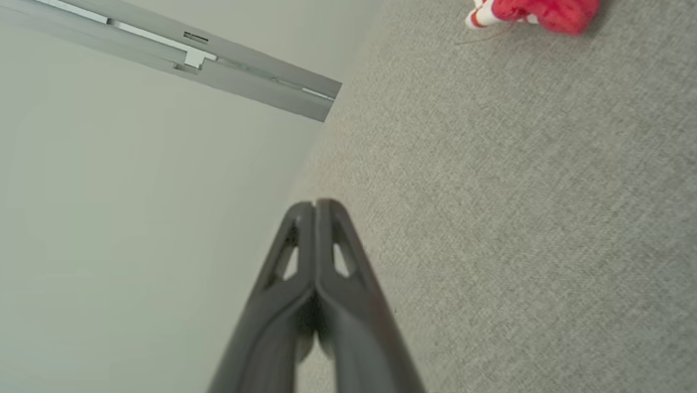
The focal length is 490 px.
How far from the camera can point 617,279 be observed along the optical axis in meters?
0.161

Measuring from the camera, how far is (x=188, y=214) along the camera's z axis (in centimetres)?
72.6

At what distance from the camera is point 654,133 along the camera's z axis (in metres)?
0.161

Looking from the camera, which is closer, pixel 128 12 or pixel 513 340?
pixel 513 340

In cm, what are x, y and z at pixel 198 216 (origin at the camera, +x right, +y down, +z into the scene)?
(-23.2, 3.3, 73.3)

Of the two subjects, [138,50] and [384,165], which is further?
[138,50]

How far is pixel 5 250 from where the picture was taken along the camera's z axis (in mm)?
680

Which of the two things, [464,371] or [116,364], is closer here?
[464,371]

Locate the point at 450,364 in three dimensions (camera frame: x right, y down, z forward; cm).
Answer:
(4.2, 7.1, 21.3)

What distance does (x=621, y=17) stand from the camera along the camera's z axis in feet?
0.600

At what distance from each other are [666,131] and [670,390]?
0.076 meters

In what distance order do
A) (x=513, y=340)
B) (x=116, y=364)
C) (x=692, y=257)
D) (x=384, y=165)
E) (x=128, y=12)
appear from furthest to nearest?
(x=116, y=364) → (x=128, y=12) → (x=384, y=165) → (x=513, y=340) → (x=692, y=257)

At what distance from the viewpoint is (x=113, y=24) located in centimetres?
55.3

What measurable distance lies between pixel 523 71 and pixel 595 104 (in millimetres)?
43

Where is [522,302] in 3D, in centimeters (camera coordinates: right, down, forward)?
(6.4, 4.0, 19.0)

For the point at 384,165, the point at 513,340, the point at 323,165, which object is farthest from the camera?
the point at 323,165

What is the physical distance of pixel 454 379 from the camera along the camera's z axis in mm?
209

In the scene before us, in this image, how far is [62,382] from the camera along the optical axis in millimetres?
862

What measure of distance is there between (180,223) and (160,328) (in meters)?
0.238

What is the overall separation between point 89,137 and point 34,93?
87 mm

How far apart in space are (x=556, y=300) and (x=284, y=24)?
520 mm

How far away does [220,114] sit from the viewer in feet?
2.134

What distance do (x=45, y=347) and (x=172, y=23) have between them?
24.46 inches
